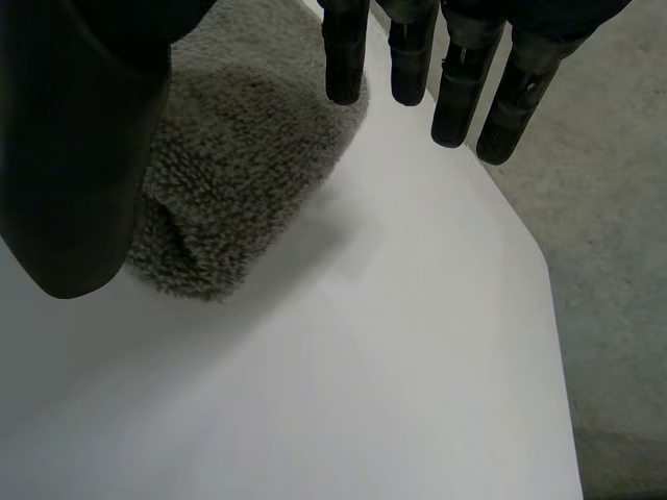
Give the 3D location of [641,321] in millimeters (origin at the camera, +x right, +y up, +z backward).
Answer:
(480, -115, -626)

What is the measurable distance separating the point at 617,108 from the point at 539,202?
0.159 metres

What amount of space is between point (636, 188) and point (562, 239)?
11.8cm

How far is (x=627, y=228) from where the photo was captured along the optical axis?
59.4cm

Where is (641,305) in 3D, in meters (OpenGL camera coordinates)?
(0.474, -0.090, -0.619)

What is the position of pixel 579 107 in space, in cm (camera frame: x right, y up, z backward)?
(35.0, 19.5, -57.0)

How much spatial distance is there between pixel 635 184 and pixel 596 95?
0.137m

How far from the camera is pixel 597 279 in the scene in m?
0.633

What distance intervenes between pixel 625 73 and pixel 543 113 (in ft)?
0.339

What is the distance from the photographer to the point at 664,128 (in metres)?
0.537

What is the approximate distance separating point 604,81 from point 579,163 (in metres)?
0.110

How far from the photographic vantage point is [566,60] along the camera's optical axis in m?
0.558

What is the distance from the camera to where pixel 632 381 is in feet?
2.167

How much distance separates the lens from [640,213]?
58.0 centimetres

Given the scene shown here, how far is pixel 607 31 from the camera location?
0.529m

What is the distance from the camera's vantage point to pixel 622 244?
0.603m

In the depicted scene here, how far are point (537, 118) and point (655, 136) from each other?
14.8cm

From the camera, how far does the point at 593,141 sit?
576mm
